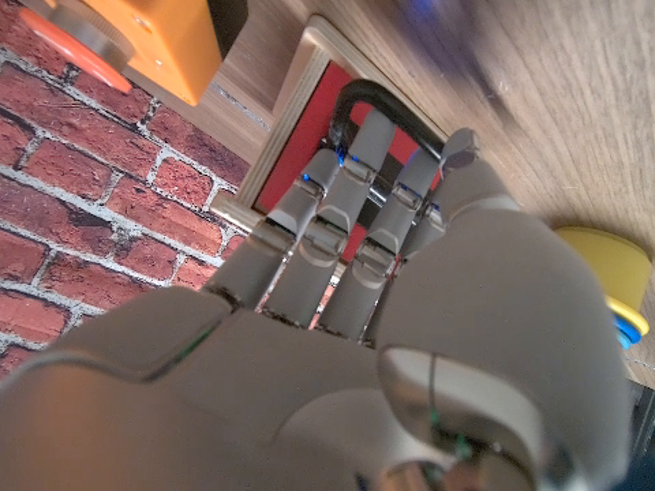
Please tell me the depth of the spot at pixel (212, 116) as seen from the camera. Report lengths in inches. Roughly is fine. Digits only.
18
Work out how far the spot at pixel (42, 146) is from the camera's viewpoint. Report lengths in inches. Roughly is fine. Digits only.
20
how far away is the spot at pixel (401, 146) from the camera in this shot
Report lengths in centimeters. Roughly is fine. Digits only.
17
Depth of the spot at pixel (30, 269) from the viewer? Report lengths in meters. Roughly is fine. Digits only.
0.53
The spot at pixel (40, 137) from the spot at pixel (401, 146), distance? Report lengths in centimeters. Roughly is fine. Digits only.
57
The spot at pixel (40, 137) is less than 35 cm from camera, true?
nope
